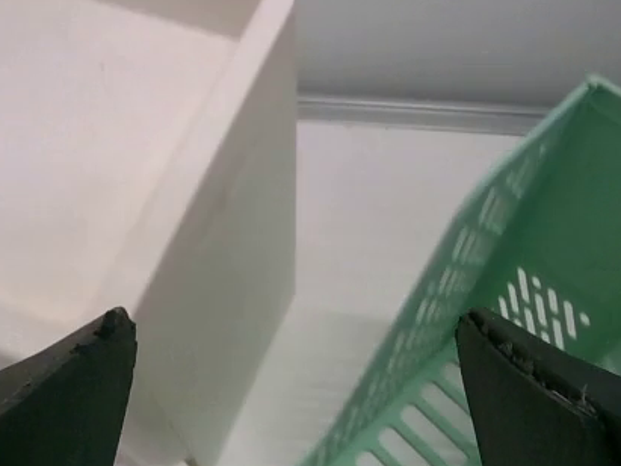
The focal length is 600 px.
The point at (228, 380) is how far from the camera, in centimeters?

around 36.9 cm

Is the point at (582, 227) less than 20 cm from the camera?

no

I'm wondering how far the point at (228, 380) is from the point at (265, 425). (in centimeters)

around 7.6 cm

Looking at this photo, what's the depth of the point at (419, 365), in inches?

around 17.2 in

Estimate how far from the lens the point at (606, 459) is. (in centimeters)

around 7.7 cm

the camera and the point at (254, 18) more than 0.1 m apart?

yes

